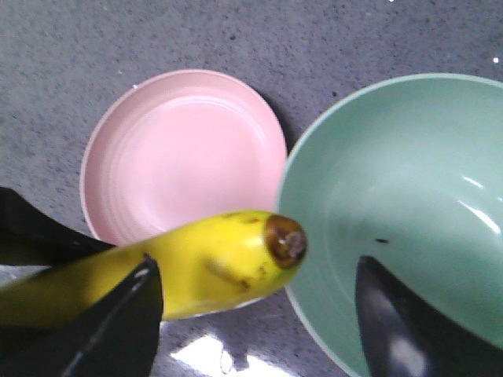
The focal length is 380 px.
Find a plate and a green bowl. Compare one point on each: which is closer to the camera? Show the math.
Plate: pixel (187, 148), depth ≈ 37.3 cm
Green bowl: pixel (394, 177), depth ≈ 30.9 cm
Depths: 30.9 < 37.3
Answer: green bowl
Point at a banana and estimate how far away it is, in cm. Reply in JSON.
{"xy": [224, 261], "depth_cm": 13.7}
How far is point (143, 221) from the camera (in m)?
0.358
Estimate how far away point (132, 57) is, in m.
0.430
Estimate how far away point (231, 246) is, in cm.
13.7
